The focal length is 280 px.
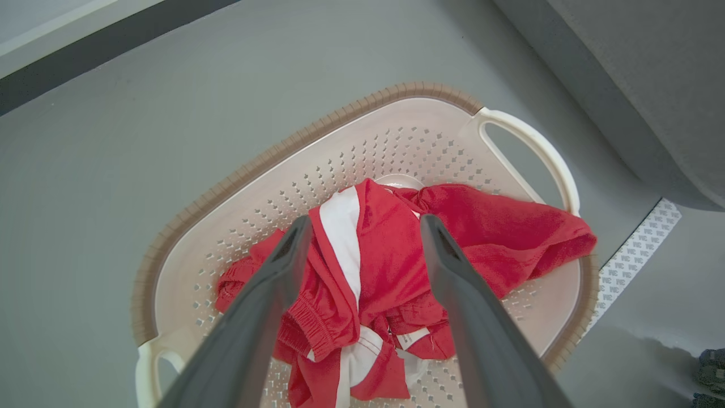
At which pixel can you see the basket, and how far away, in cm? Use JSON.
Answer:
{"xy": [226, 187], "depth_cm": 20.6}

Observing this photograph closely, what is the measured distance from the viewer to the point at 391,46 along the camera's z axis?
43.2 centimetres

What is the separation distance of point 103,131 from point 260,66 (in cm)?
22.4

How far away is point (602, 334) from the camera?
1.203 ft

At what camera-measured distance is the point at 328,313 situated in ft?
0.680

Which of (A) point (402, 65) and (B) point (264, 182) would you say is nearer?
(B) point (264, 182)

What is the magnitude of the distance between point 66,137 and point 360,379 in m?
0.464

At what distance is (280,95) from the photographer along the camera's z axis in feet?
1.272

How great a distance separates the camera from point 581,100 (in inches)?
13.57

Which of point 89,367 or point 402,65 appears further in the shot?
point 402,65

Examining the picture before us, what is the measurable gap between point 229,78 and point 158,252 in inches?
11.63

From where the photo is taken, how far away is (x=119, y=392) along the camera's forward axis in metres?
0.284

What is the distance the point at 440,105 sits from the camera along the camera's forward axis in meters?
0.227

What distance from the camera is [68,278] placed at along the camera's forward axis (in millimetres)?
300

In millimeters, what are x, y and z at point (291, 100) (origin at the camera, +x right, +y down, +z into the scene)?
(-100, -166, 388)

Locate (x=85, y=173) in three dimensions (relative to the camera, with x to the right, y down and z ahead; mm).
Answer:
(-348, -55, 329)

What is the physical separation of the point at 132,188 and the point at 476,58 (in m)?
0.531

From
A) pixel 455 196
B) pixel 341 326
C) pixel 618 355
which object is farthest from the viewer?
pixel 618 355
